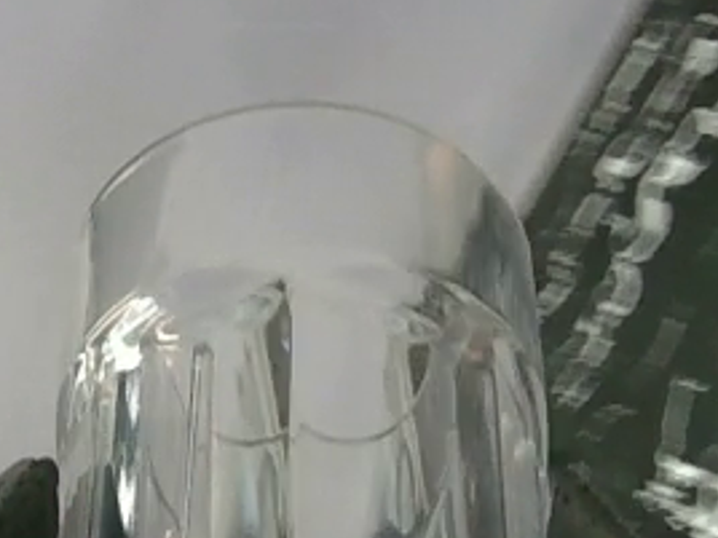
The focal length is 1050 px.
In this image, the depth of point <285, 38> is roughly 641 mm.
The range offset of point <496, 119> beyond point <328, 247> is 562 mm.
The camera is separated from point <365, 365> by 131 mm.
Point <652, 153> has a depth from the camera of 581 mm.
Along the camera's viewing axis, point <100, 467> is 130 mm out.
